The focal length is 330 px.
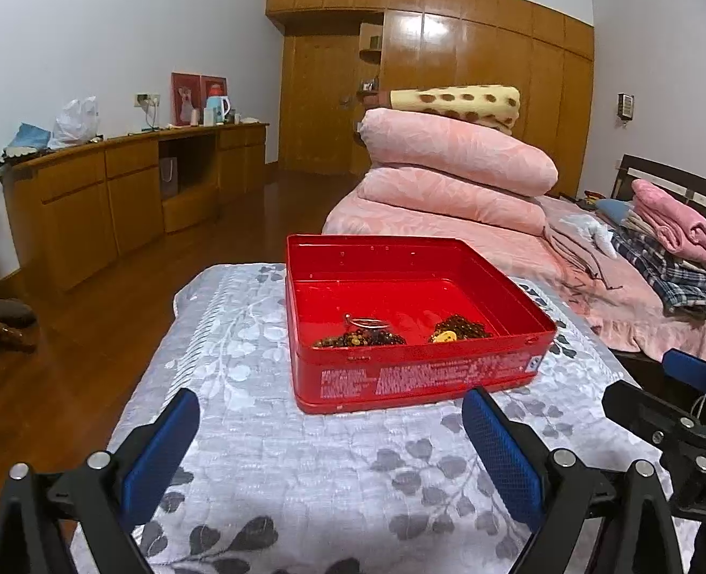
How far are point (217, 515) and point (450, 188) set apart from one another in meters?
0.992

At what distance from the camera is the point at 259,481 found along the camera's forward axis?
0.617 ft

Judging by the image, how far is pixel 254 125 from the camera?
2378mm

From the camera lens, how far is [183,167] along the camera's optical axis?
194.1 cm

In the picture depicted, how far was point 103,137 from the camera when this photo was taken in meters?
1.409

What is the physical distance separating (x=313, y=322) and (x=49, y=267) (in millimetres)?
1395

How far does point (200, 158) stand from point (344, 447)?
7.547 ft

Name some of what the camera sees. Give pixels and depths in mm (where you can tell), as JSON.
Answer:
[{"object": "long wooden cabinet", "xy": [116, 198], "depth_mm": 1241}, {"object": "red tin box", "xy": [417, 378], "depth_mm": 251}, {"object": "silver ring", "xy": [367, 323]}, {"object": "grey leaf-patterned cloth", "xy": [310, 467], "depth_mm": 205}]

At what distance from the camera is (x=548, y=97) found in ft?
8.291

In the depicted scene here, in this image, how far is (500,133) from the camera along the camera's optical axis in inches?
35.85

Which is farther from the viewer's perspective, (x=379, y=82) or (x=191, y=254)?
(x=379, y=82)

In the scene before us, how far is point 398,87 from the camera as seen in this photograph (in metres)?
2.830

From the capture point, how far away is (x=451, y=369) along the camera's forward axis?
10.02 inches

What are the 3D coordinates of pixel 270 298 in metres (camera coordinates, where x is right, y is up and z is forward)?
(-0.100, -0.014, 0.394)

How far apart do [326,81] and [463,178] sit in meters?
3.213

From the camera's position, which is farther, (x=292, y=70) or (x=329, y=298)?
(x=292, y=70)

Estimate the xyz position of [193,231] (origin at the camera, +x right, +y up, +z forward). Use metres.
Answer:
(-0.972, 0.345, 1.834)
